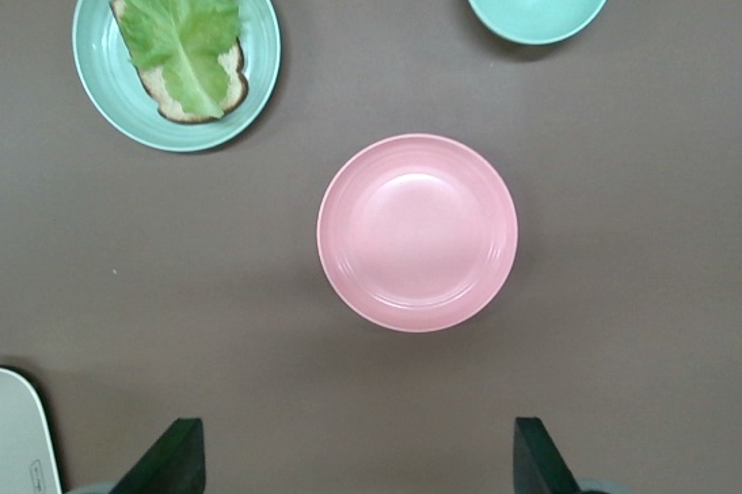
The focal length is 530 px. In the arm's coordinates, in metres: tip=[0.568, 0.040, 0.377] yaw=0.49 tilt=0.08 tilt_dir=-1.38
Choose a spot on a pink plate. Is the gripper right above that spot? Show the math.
Pink plate: pixel (418, 232)
Going straight down, the gripper lands at: (392, 231)
Offset right in the picture ≈ 0.026 m
Offset up in the picture ≈ -0.002 m
Picture right, in the arm's axes = (cos(yaw), sin(yaw)) = (cos(0.49), sin(0.49)) = (0.882, 0.471)
Picture up, in the arm's axes = (-sin(yaw), cos(yaw)) = (-0.471, 0.882)
Move = offset right * picture right + offset up * picture up = 0.026 * (0.882, 0.471) + (-0.002) * (-0.471, 0.882) = (0.024, 0.010) m
Target = tip + move = (0.568, 0.040) + (0.024, 0.010) = (0.592, 0.050) m
Length of the move = sqrt(0.024^2 + 0.010^2) = 0.026 m
Lined up (within 0.02 m)? 0.026 >= 0.02, so no
